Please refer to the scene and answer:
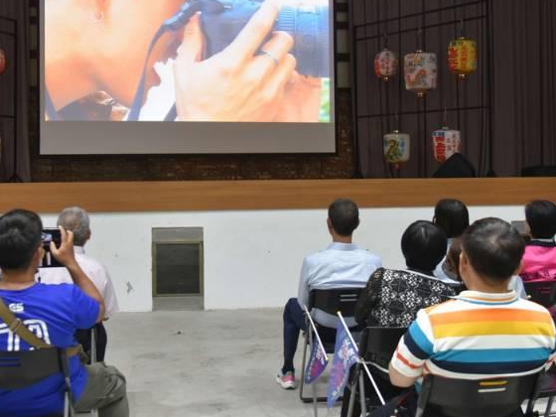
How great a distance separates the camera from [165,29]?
6604 mm

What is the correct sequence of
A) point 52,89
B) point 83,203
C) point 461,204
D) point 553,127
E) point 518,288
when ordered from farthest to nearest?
point 553,127 → point 52,89 → point 83,203 → point 461,204 → point 518,288

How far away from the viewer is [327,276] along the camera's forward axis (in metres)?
2.77

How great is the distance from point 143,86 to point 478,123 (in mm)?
3732

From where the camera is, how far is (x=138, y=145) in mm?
6751

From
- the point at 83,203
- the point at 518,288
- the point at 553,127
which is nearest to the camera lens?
the point at 518,288

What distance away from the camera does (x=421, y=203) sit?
530 cm

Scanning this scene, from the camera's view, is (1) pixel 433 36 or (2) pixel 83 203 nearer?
(2) pixel 83 203

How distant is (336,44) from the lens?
7309 millimetres

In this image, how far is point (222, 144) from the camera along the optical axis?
695cm

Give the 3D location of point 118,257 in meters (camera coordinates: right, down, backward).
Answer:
(-1.16, 0.36, -4.83)

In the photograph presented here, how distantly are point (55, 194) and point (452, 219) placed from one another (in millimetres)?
2961

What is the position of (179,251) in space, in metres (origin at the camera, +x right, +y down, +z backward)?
(-0.72, 0.32, -4.89)

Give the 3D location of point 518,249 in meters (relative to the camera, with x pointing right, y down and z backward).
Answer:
(0.55, 0.09, -1.57)

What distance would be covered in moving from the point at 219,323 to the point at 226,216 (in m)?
0.82

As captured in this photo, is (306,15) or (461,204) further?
(306,15)

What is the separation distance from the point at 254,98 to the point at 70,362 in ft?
17.0

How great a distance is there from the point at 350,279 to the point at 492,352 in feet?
3.98

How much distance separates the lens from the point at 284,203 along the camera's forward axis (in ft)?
16.6

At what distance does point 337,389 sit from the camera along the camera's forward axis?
221 cm

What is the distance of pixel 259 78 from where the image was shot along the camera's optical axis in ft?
22.3

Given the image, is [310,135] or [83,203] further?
[310,135]

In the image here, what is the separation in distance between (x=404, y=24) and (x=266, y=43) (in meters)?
1.65
